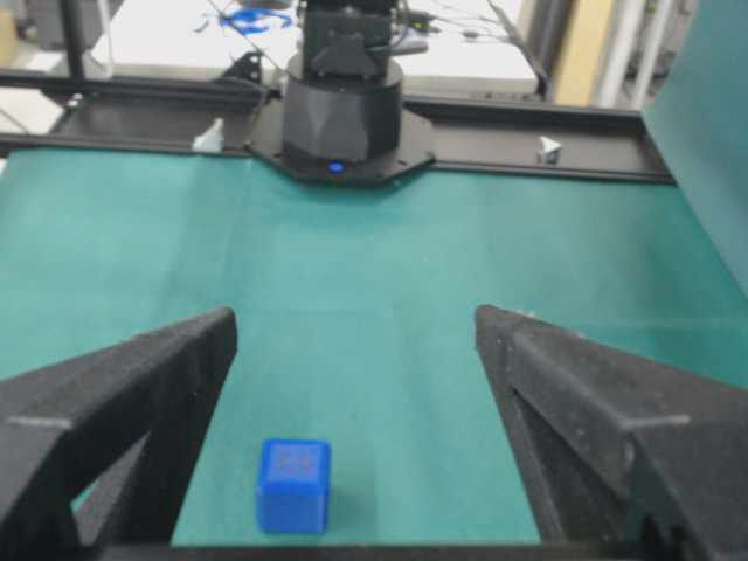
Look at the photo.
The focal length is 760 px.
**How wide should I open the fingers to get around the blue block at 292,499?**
1.5 in.

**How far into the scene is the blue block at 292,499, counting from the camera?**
16.3 in.

